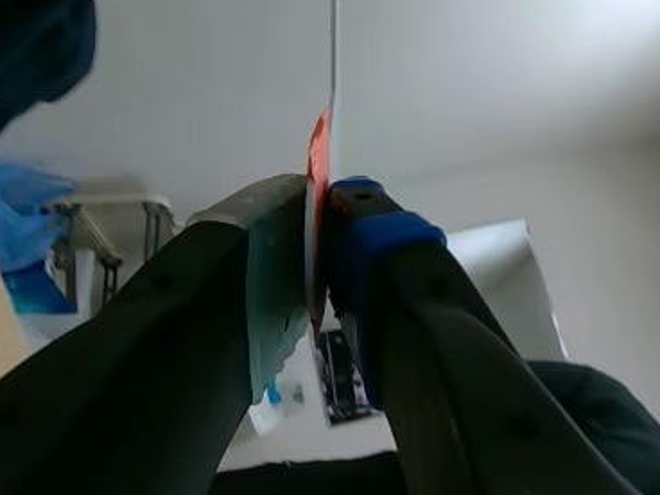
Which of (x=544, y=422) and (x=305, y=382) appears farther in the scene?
(x=305, y=382)

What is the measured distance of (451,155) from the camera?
2.40 m

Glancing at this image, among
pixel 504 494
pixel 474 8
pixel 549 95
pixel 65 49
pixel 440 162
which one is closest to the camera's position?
pixel 504 494

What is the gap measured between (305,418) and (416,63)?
137.0 cm

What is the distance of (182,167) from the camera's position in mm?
2142

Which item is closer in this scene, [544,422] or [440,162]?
[544,422]

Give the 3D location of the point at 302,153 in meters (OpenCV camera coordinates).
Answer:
(-0.084, -0.294, 2.179)

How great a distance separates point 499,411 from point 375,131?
2.10 m

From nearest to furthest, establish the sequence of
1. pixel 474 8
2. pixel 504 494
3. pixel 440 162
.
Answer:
pixel 504 494 < pixel 474 8 < pixel 440 162

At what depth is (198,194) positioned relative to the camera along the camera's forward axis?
2336mm

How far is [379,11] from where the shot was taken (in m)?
1.54

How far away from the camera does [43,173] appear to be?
1999mm

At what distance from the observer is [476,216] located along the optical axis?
258.9 cm

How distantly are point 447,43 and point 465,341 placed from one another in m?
1.74

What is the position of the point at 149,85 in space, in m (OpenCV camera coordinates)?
(-0.428, -0.389, 1.685)

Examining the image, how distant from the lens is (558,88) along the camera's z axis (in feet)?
6.71

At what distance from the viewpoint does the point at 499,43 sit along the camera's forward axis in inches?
68.53

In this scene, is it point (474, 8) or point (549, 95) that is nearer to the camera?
point (474, 8)

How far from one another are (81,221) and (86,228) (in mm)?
52

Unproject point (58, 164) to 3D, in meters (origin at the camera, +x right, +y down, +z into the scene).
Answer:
(-0.745, -0.233, 1.980)

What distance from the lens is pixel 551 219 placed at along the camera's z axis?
8.461 ft

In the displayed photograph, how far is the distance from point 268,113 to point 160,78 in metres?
0.34

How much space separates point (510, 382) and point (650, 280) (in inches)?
107.26
